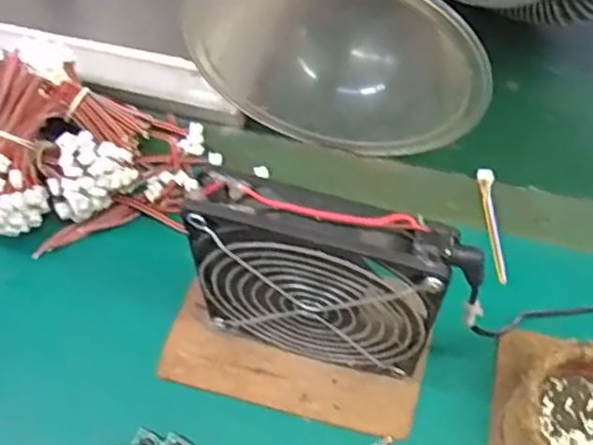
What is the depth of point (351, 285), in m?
0.32
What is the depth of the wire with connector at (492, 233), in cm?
43.6
